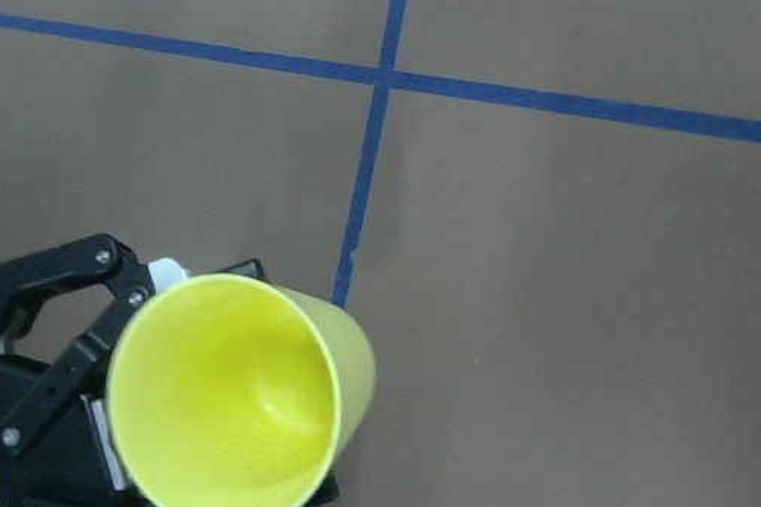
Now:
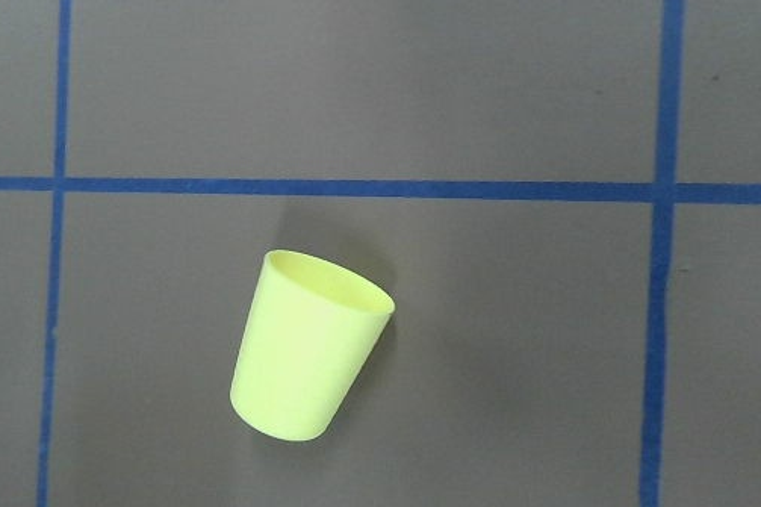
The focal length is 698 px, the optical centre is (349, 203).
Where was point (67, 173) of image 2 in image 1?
[395, 67]
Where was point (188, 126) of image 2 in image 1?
[592, 28]
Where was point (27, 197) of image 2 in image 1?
[337, 88]
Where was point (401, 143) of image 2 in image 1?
out of view
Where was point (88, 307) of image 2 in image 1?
[402, 235]
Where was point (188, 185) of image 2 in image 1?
[578, 104]
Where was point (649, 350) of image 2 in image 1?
out of view
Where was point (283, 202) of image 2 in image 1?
[726, 147]
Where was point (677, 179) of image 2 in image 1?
out of view
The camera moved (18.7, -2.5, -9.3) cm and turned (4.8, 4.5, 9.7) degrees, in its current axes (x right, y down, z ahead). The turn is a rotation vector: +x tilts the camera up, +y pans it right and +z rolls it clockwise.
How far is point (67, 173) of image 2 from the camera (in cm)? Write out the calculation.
Same point in image 1: (395, 67)
Lens distortion: small
Corrected for the turn = (395, 67) rotated by (-4.8, -4.5, -9.7) degrees = (322, 126)
Disparity in x = 322 - 67 = 255 px
Pixels from centre = 322 - 349 = -27 px
Depth = (focal length · move right - pixels from centre · move ahead) / disparity = (698 · 18.7 - (-27) · (-9.3)) / 255 = (13052.6 - 251.1) / 255 = 12801.5 / 255 = 50.2 cm
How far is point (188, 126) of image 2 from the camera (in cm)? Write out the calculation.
Same point in image 1: (592, 28)
Lens distortion: small
Corrected for the turn = (592, 28) rotated by (-4.8, -4.5, -9.7) degrees = (502, 60)
Disparity in x = 502 - 188 = 314 px
Pixels from centre = 502 - 349 = 153 px
Depth = (focal length · move right - pixels from centre · move ahead) / disparity = (698 · 18.7 - 153 · (-9.3)) / 314 = (13052.6 - (-1422.9)) / 314 = 14475.5 / 314 = 46.1 cm
